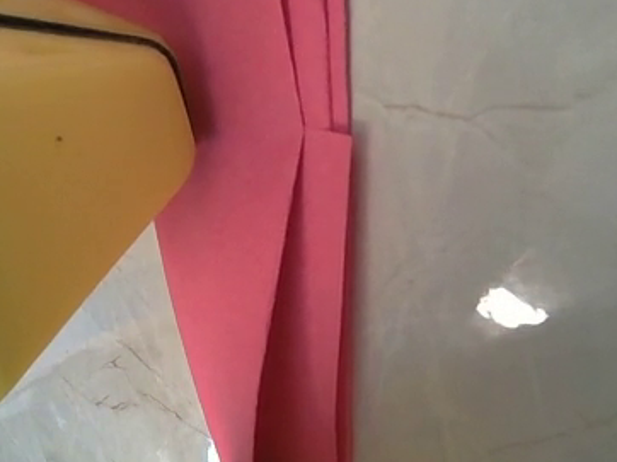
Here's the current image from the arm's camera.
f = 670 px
I want to know how far point (355,319) is from the camera. A rough figure will do.
Answer: 7 centimeters
Is point (89,270) at a shallower depth than point (256,435)? Reply YES or NO.
Answer: YES
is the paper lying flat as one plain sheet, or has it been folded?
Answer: It's been folded, with creased flaps along its right side.
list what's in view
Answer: Folded pinkish-red paper, a yellow block-like part with a black line on it, and a glossy grey marbled surface.
What distance is there between the point at (263,183) and point (89,270)? A rough figure will do.
Answer: 2 centimeters
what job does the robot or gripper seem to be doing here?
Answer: It looks like it's handling or folding paper, though one frame doesn't show which step.
Estimate depth: the point at (263,183). A rough figure will do.
Answer: 8 centimeters
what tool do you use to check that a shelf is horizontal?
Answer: A spirit level
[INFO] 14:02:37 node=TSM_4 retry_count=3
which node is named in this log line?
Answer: The node is TSM_4.
